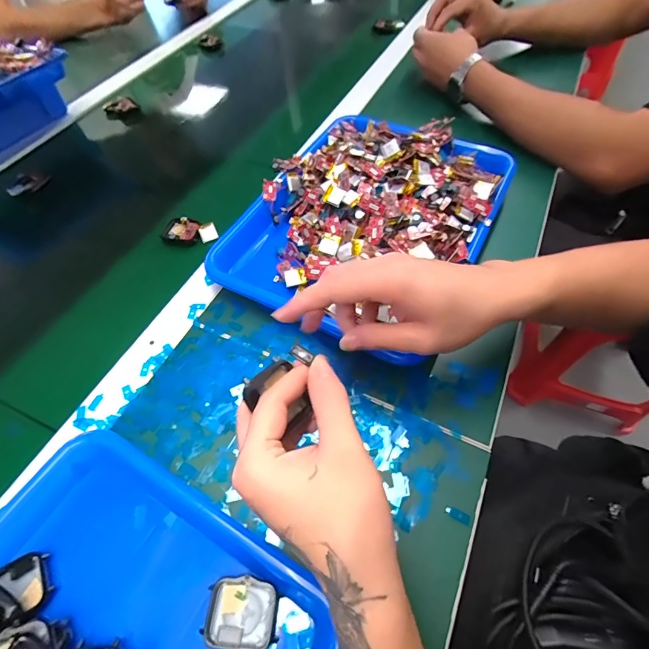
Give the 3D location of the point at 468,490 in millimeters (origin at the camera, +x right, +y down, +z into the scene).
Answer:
(113, 130, 292)

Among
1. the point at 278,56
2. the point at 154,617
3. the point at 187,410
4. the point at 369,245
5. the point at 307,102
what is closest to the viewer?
the point at 154,617

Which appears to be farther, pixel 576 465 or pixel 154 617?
pixel 576 465

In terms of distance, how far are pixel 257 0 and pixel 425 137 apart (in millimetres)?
780

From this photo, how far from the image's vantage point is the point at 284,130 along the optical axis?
4.426 feet

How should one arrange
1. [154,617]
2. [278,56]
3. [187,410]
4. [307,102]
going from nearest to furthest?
[154,617]
[187,410]
[278,56]
[307,102]

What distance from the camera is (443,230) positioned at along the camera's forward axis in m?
0.364

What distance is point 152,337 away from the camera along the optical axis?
37.6 centimetres

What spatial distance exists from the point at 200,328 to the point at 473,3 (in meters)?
0.645

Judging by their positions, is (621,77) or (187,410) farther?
(621,77)

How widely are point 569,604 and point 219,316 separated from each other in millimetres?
381

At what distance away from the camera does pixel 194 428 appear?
0.325m

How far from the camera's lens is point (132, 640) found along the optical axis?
0.817ft

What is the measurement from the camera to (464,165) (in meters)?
0.454

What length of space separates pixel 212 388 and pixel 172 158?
999mm

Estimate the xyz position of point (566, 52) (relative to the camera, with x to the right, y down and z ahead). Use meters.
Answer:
(0.439, -0.494, 0.677)

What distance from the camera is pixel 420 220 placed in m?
0.375

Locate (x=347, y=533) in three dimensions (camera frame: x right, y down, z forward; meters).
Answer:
(0.011, 0.101, 0.181)

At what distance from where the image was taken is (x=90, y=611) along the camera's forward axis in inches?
10.05

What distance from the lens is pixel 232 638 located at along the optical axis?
0.789 feet

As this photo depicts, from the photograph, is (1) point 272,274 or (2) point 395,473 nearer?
(2) point 395,473

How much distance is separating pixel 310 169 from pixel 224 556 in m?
0.400

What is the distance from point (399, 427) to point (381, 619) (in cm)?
16.0
